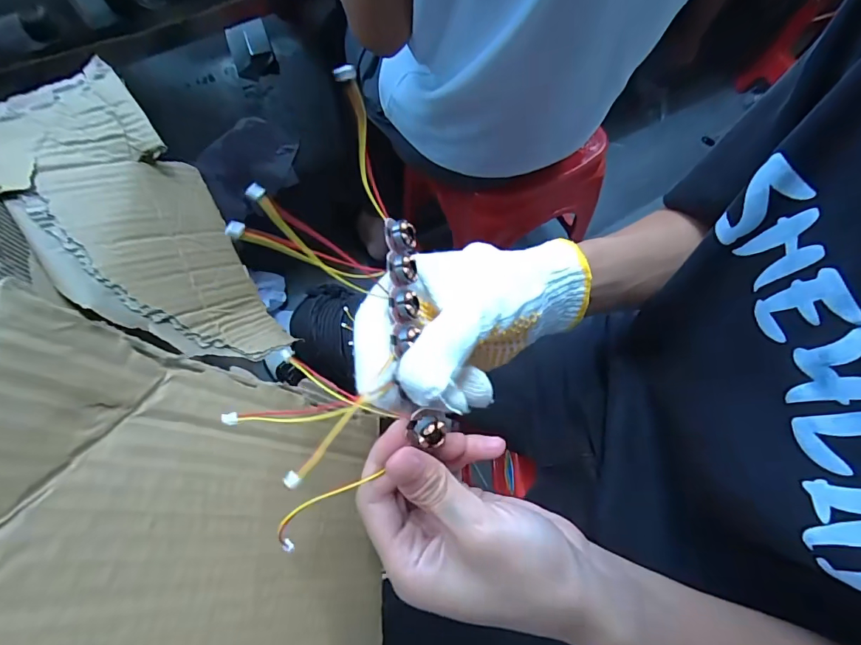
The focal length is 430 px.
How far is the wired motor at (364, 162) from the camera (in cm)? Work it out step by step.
Edge pixels: (350, 64), (382, 261)
Real size ≈ 10.3 cm
Size in pixels = √((382 - 350)² + (261 - 64)²) = 200 px
Depth = focal length · real size / size in pixels = 430 · 10.3 / 200 = 22.1 cm
